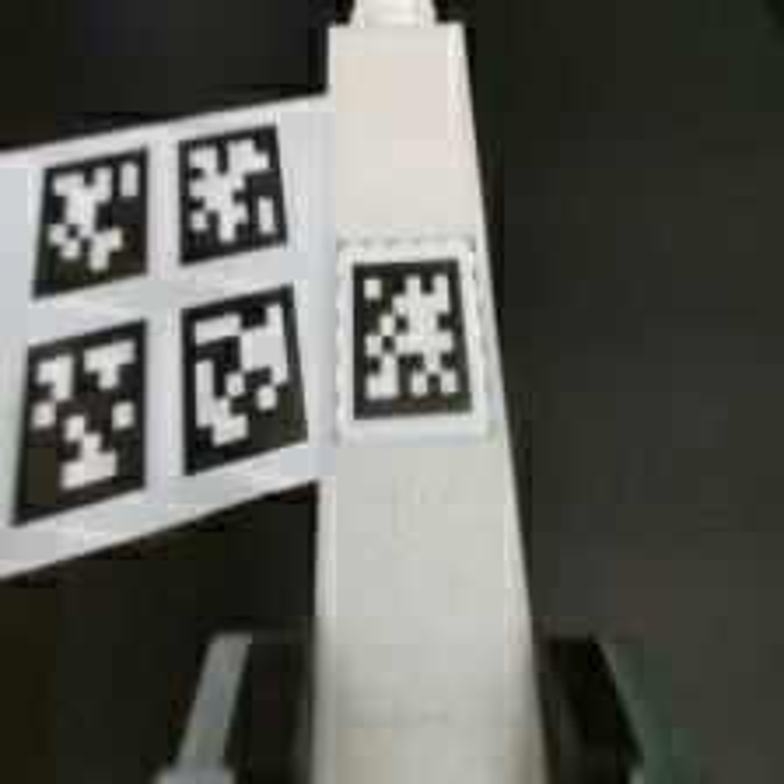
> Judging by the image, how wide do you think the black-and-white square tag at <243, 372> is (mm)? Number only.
45
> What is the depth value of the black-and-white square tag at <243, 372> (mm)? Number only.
230
